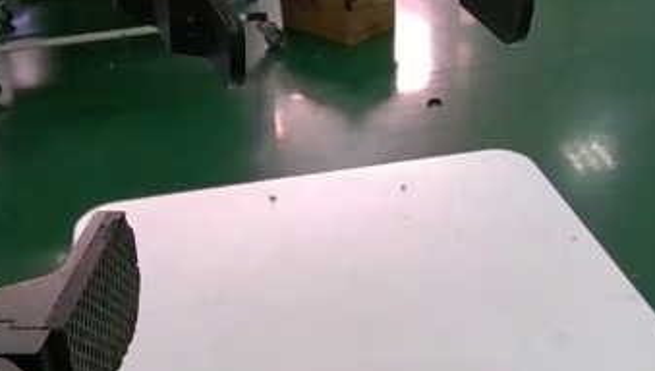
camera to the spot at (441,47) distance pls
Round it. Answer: Maybe 268 cm.
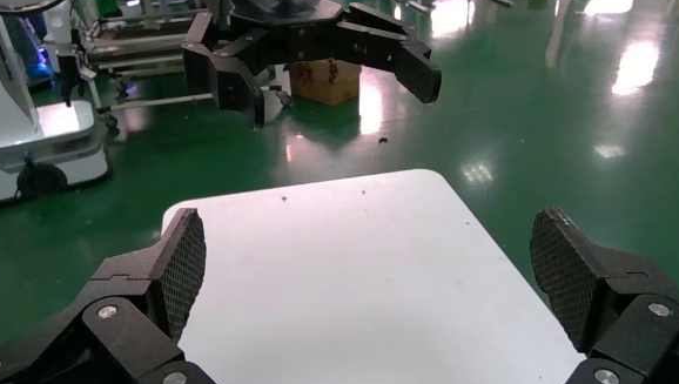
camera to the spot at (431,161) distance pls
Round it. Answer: Maybe 219 cm.
